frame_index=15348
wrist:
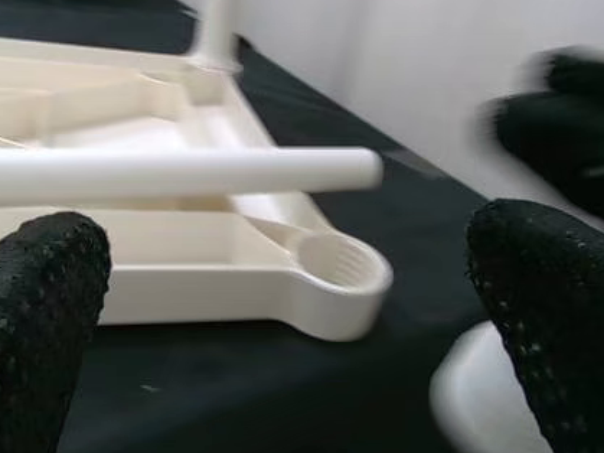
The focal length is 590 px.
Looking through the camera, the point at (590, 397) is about 0.076 m away.
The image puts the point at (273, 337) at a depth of 0.290 m.
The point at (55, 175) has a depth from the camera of 0.261 m.
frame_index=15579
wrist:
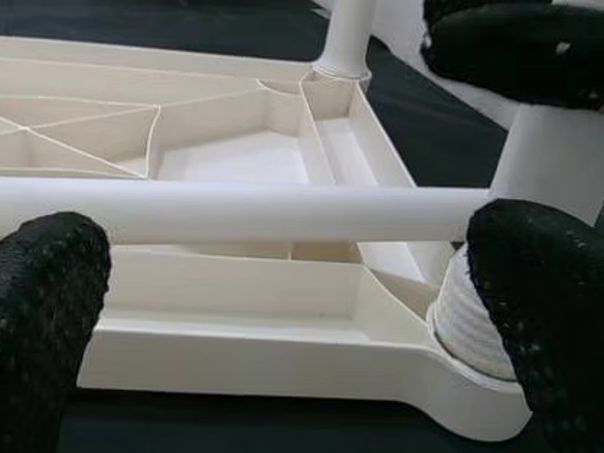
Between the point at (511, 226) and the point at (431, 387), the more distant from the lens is the point at (431, 387).
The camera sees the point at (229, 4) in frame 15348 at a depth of 0.515 m.
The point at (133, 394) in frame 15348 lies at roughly 0.242 m from the camera.
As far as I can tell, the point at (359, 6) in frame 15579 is 0.469 m from the camera.
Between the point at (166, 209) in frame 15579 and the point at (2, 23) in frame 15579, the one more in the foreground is the point at (166, 209) in frame 15579.
